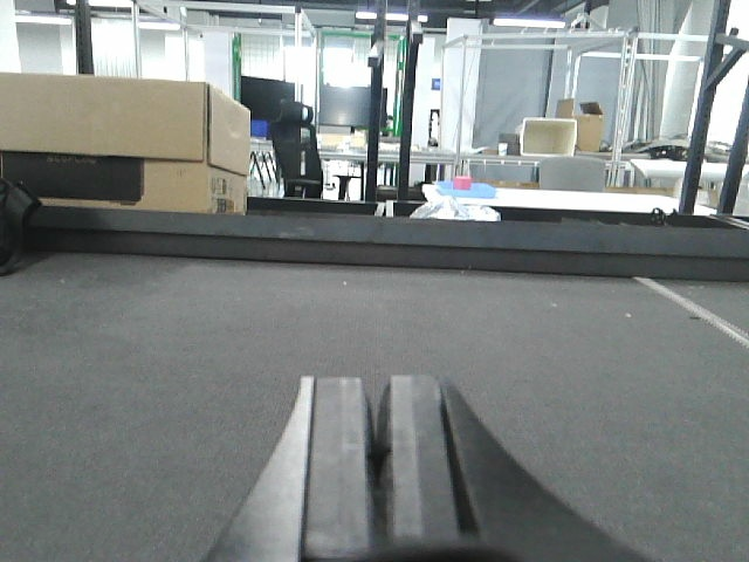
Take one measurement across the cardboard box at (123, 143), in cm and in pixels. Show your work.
Physical size: about 19.6 cm
Opposite edges: (120, 200), (127, 79)
Size in pixels = sqrt((127 - 120)^2 + (200 - 79)^2) = 121 px
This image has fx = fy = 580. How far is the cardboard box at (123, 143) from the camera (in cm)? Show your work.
Distance = focal length * physical size / size in pixels = 580 * 19.6 / 121 = 94.0 cm
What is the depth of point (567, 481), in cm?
39.5
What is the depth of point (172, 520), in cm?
34.1
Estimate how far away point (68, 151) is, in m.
0.95
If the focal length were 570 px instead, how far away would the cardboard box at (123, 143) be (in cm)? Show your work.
Distance = focal length * physical size / size in pixels = 570 * 19.6 / 121 = 92.3 cm
